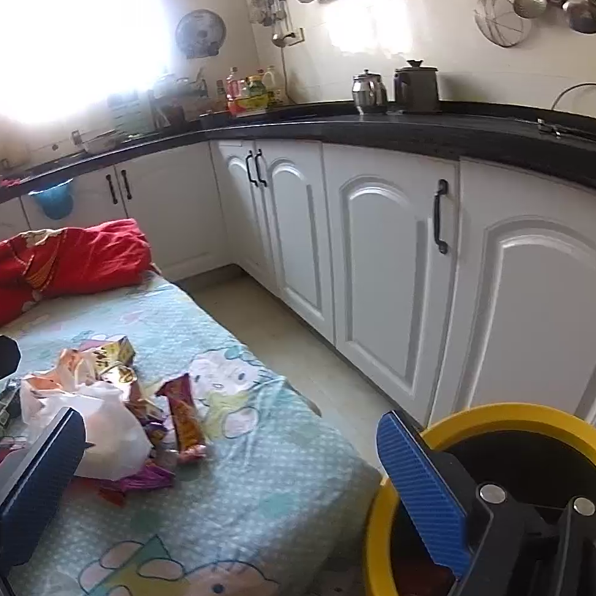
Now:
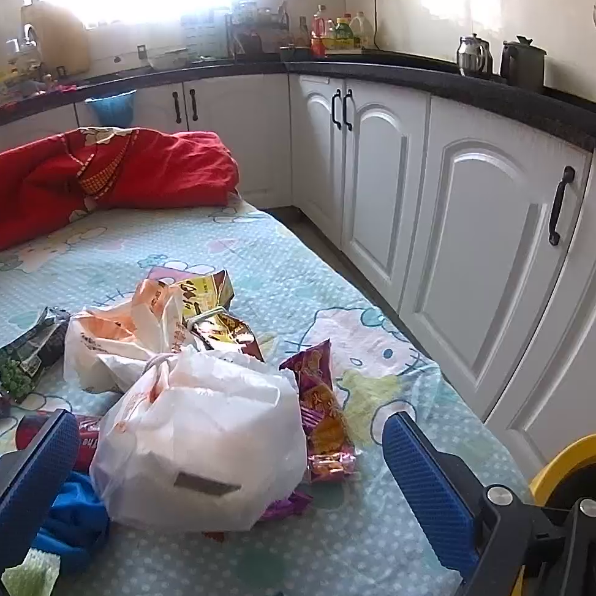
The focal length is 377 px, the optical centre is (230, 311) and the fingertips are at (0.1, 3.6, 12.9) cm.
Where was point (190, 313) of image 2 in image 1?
[101, 369]
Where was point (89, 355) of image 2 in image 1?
[36, 402]
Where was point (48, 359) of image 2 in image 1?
[14, 412]
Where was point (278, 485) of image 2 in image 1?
[124, 452]
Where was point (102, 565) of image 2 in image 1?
[51, 530]
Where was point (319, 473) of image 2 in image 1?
[181, 458]
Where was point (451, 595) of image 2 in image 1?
[282, 536]
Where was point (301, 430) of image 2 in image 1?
[131, 419]
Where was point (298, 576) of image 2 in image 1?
[168, 524]
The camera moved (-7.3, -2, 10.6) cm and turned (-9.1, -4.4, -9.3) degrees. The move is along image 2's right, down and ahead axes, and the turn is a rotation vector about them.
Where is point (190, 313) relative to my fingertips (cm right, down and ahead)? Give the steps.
In image 1: (101, 369)
Lens distortion: too large to triangulate
Estimated depth ~ 24.8 cm
Right of the camera = (x - centre x) * depth / focal length = (190 - 230) * 24.8 / 377 = -2.6 cm
Down from the camera = (y - centre y) * depth / focal length = (313 - 311) * 24.8 / 377 = 0.1 cm
Offset = (right, down, depth) - fingertips = (-2.6, 0.1, 24.8) - (0.1, 3.6, 12.9) = (-2.7, -3.5, 11.9) cm
Would the fingertips close on that exact spot? no
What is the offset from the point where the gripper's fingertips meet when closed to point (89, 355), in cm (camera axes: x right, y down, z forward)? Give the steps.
In image 1: (36, 402)
Lens distortion: too large to triangulate
Estimated depth ~ 19.8 cm
Right of the camera ~ -7.8 cm
Down from the camera ~ 2.4 cm
Offset = (right, down, depth) - fingertips = (-7.8, 2.4, 19.8) - (0.1, 3.6, 12.9) = (-7.9, -1.2, 6.9) cm
Would the fingertips close on that exact spot? no
